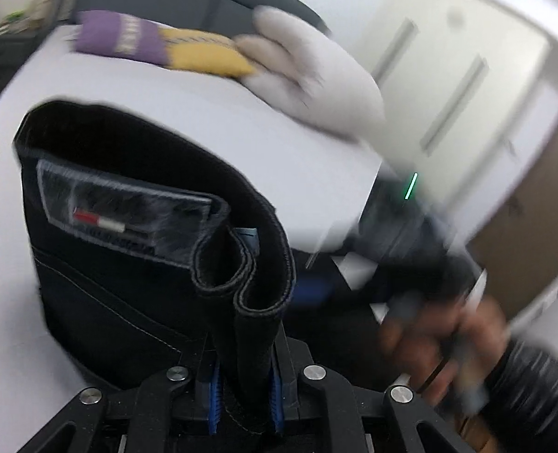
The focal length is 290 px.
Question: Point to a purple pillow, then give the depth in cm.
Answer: 120,39, 85.2 cm

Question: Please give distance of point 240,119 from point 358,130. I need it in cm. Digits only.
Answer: 71.0

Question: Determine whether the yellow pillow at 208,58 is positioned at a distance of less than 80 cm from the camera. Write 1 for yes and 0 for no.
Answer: 0

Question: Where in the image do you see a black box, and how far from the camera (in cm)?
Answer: not in the image

